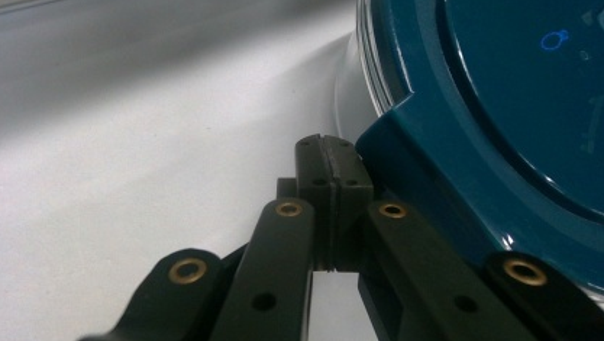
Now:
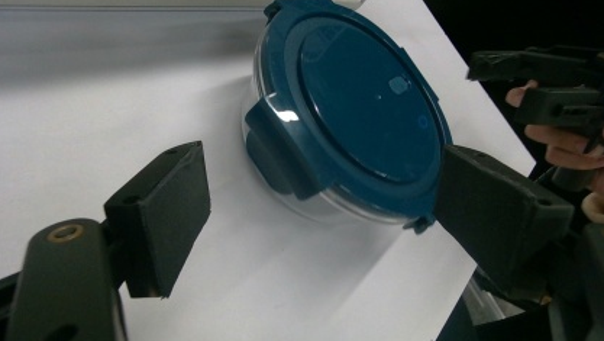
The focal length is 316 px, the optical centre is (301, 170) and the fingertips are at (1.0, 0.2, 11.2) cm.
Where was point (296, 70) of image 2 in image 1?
[436, 26]
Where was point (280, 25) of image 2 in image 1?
out of view
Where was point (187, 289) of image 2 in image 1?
out of view
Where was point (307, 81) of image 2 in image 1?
[459, 44]
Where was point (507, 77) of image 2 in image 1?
out of view
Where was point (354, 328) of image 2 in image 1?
out of view
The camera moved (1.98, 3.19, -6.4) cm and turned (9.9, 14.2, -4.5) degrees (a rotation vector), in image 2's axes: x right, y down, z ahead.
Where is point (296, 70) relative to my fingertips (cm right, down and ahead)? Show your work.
In image 1: (436, 26)
Lens distortion: small
Without the rotation = (436, 26) rotated by (-9.9, -14.2, 4.5) degrees = (353, 102)
Shift in x = 353 - 296 = 57 px
Pixels from centre = 353 - 301 = 52 px
Depth = (focal length * move right - pixels from centre * move ahead) / shift = (316 * 1.98 - 52 * (-6.4)) / 57 = (625.68 - (-332.8)) / 57 = 958.48 / 57 = 16.8 cm
Right of the camera = (x - centre x) * depth / focal length = (296 - 301) * 16.8 / 316 = -0.3 cm
Down from the camera = (y - centre y) * depth / focal length = (70 - 170) * 16.8 / 316 = -5.3 cm
From the fingertips = (right, down, depth) - fingertips = (-0.3, -5.3, 16.8) - (1.0, 0.2, 11.2) = (-1.3, -5.5, 5.6) cm
If I closed now, would that point be between the fingertips? no
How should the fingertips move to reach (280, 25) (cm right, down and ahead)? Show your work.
In image 1: out of view, so can't triangulate
Estimated depth ≈ 16.8 cm
Right of the camera = (x - centre x) * depth / focal length = (280 - 301) * 16.8 / 316 = -1.1 cm
Down from the camera = (y - centre y) * depth / focal length = (25 - 170) * 16.8 / 316 = -7.7 cm
From the fingertips = (right, down, depth) - fingertips = (-1.1, -7.7, 16.8) - (1.0, 0.2, 11.2) = (-2.1, -7.9, 5.6) cm
If I closed now, would that point be between the fingertips? no
